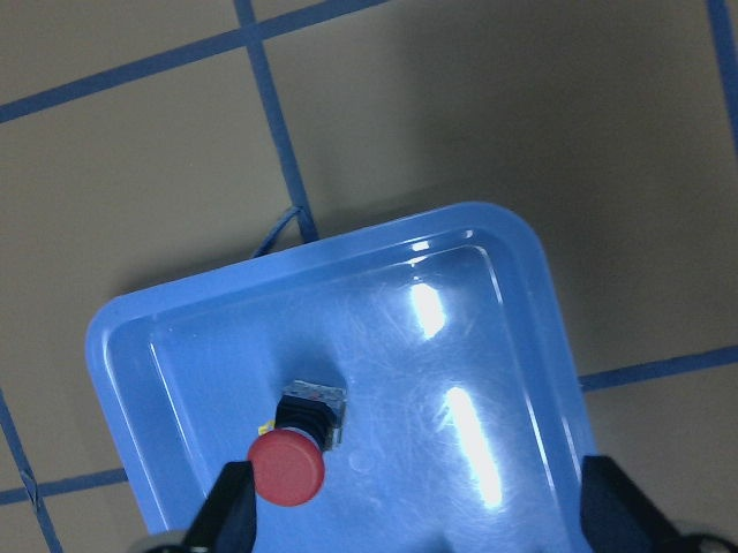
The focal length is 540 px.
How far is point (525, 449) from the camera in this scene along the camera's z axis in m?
0.338

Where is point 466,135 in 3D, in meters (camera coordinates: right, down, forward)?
(0.051, -0.082, 0.315)

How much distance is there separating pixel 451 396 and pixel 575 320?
0.293 ft

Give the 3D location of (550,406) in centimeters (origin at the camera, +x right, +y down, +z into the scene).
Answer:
(10.0, 7.6, 31.3)

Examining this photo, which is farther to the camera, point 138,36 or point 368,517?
point 368,517

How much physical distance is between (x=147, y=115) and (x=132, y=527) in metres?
0.280

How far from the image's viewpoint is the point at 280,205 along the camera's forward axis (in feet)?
1.108

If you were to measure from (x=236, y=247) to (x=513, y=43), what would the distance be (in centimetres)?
20.5

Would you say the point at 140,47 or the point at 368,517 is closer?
the point at 140,47

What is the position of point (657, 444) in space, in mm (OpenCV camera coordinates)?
(175, 105, 337)

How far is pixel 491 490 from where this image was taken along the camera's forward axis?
34.3 cm

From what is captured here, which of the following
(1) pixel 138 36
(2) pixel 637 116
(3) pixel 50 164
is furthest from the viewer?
(3) pixel 50 164

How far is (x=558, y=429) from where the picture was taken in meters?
0.314

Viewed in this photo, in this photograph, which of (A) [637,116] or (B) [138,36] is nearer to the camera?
(A) [637,116]

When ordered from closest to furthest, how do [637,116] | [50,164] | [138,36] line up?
1. [637,116]
2. [138,36]
3. [50,164]

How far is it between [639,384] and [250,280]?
0.800 feet

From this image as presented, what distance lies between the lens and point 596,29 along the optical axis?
294 mm

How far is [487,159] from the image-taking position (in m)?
0.316

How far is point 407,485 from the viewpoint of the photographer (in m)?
0.349

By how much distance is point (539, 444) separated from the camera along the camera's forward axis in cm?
33.6

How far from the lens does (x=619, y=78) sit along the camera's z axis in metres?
0.297

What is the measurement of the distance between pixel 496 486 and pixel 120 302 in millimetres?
259

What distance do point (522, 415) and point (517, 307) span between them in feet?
0.233
